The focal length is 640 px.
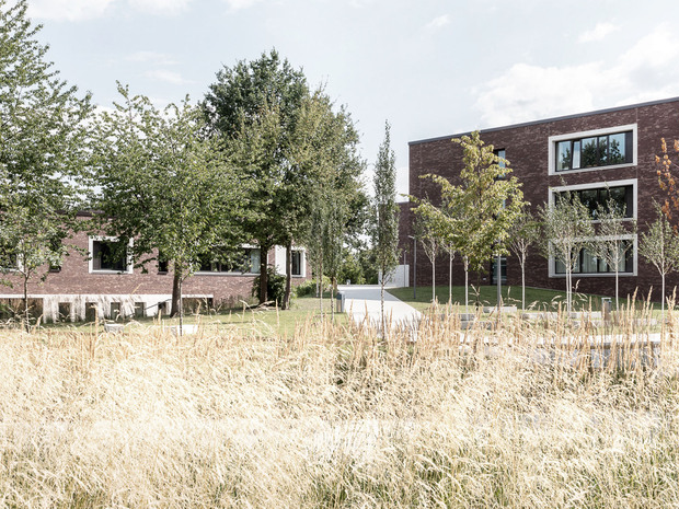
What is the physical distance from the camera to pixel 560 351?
7.36 meters

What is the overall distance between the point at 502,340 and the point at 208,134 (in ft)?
94.2

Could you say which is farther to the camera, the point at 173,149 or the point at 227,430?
the point at 173,149

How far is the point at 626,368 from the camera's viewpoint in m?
7.06

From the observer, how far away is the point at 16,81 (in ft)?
72.4

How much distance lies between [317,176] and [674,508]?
76.9 ft

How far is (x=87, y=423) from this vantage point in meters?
6.27

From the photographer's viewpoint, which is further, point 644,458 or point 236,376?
point 236,376

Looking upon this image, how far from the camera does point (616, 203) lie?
31436mm

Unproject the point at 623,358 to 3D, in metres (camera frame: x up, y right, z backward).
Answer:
(-1.27, 3.46, -7.46)

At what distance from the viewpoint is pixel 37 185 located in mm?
22129

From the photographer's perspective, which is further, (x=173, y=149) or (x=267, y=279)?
(x=267, y=279)

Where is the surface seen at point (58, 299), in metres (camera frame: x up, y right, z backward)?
(-2.03, -12.54, -30.50)

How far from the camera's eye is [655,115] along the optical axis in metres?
30.2

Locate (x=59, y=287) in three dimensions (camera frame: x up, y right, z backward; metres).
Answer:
(-1.53, -12.90, -31.50)

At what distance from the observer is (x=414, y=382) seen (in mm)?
6904

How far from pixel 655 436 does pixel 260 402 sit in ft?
11.9

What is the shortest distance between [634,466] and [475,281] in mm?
32709

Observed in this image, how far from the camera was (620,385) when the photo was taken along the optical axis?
649cm

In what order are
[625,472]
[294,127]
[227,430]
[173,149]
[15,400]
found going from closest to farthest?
[625,472], [227,430], [15,400], [173,149], [294,127]

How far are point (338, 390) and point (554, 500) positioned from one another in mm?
3156

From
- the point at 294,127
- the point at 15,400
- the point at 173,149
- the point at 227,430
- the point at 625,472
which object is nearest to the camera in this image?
the point at 625,472

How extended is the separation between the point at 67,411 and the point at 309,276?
1347 inches
